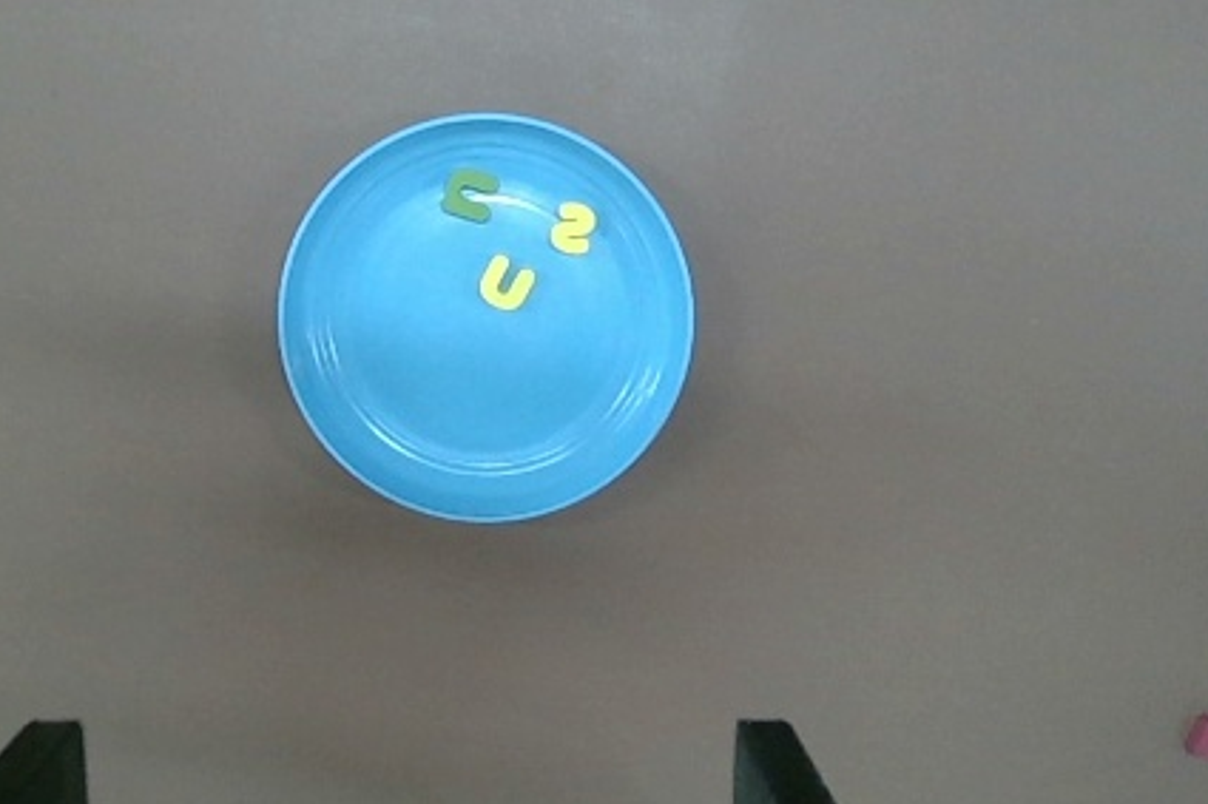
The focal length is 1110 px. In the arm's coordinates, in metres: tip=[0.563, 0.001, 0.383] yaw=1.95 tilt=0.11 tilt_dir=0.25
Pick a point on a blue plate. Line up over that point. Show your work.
Blue plate: pixel (484, 294)
Spot straight below the gripper: (472, 301)
Gap right in the picture ≈ 0.006 m
Gap up in the picture ≈ 0.004 m
Picture right, in the arm's axes = (cos(yaw), sin(yaw)) = (cos(1.95), sin(1.95)) = (-0.370, 0.929)
Picture up, in the arm's axes = (-sin(yaw), cos(yaw)) = (-0.929, -0.370)
Move = gap right * picture right + gap up * picture up = 0.006 * (-0.370, 0.929) + 0.004 * (-0.929, -0.370) = (-0.006, 0.004) m
Goal = tip + move = (0.563, 0.001) + (-0.006, 0.004) = (0.557, 0.005) m
Length of the move = sqrt((-0.006)^2 + 0.004^2) = 0.007 m
Already lined up (within 0.02 m)? 0.007 < 0.02, so yes
